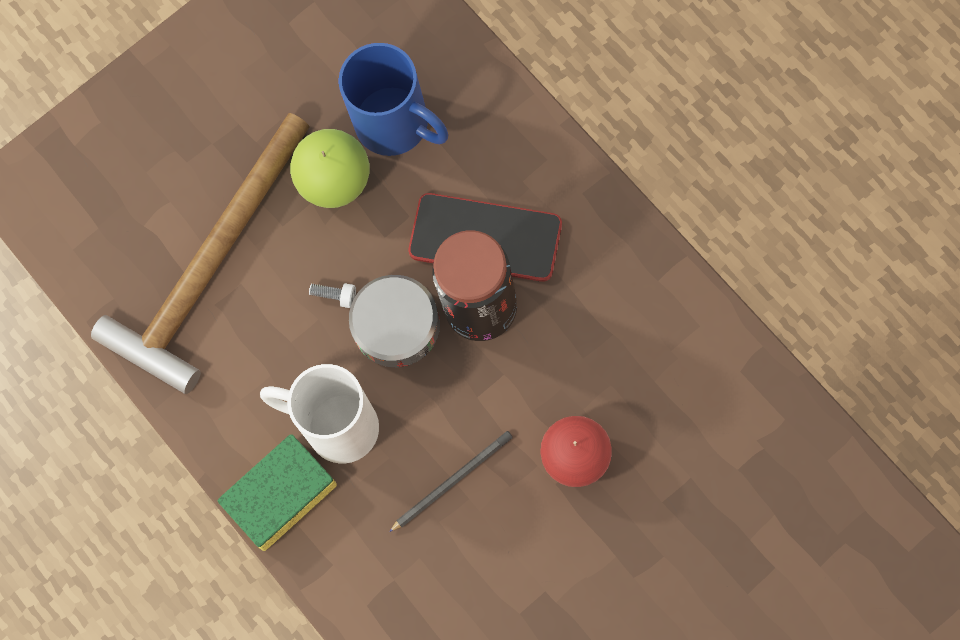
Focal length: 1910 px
The camera sees the mug seen at 329,412 at a depth of 182 centimetres.
Along the camera's viewing axis, point 705,130 is 264 centimetres out.
Looking through the camera, point 118,554 is about 254 centimetres away.
The bolt seen at 335,293 is at a depth of 184 centimetres.
Relative to the camera, the hammer seen at 200,270 sits at a depth of 185 centimetres.
Relative to the camera, point 228,537 sits at a depth of 254 centimetres.
